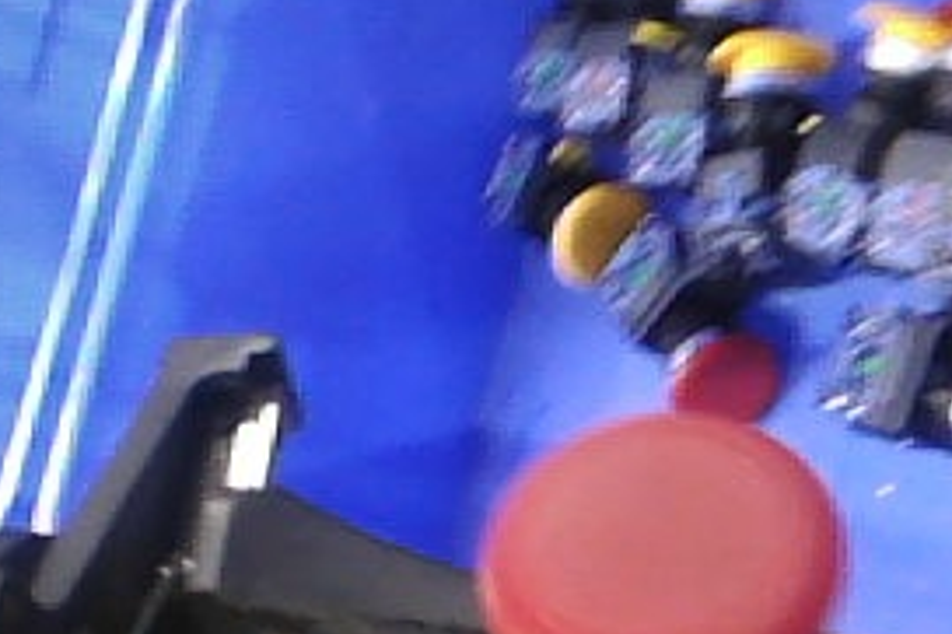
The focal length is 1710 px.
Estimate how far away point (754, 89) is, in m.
0.532
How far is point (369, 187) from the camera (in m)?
0.644
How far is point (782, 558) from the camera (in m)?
0.167
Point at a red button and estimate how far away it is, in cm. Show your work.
Pixel: (659, 569)
Opposite edges: (481, 563), (841, 563)
Apparent size = 841 − 481 = 360 px
Actual size ≈ 3.6 cm
Depth = focal length × actual size ÷ apparent size = 1710 × 3.6 ÷ 360 = 17.1 cm
